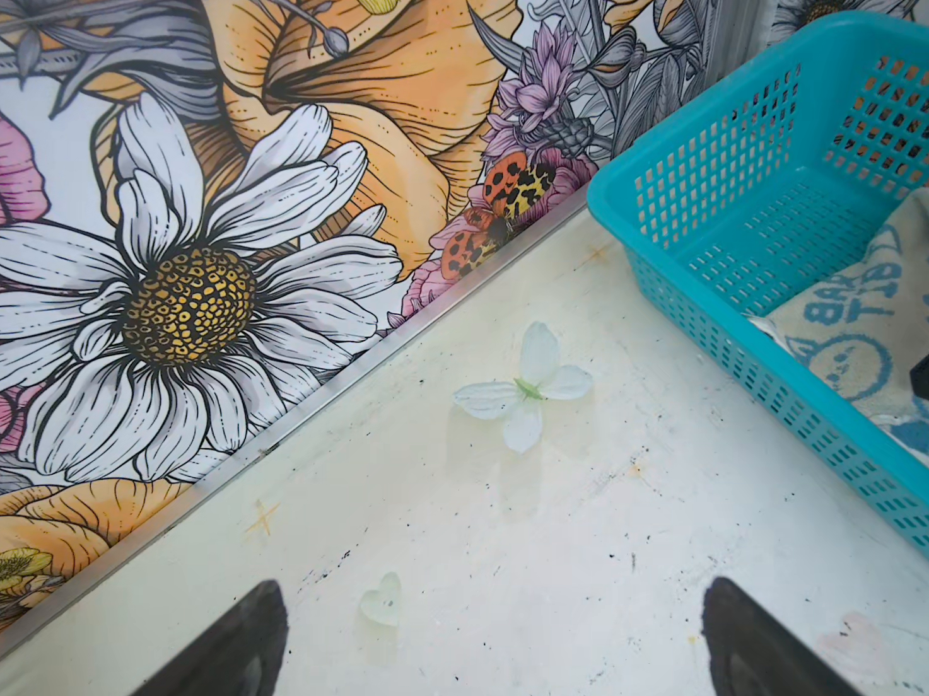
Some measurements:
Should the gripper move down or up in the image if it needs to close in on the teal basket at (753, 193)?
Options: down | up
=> up
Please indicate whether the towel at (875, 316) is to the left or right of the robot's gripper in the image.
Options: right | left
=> right
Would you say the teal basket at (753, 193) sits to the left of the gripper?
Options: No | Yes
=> No
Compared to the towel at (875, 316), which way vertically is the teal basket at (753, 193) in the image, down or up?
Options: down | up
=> up
